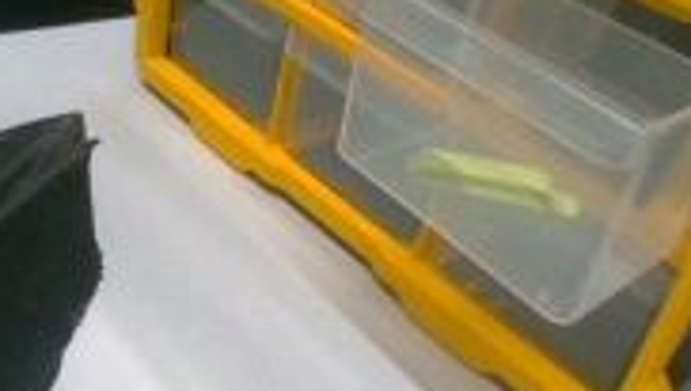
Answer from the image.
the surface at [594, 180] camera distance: 0.245 m
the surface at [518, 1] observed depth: 0.344 m
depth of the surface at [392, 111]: 0.295 m
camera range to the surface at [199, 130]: 0.528 m
